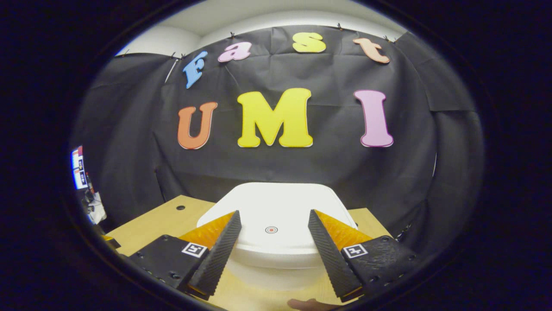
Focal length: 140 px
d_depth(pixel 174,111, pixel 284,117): 10.5 cm
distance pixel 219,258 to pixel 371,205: 74.9 cm
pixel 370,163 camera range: 52.5 cm
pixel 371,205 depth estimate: 56.3 cm
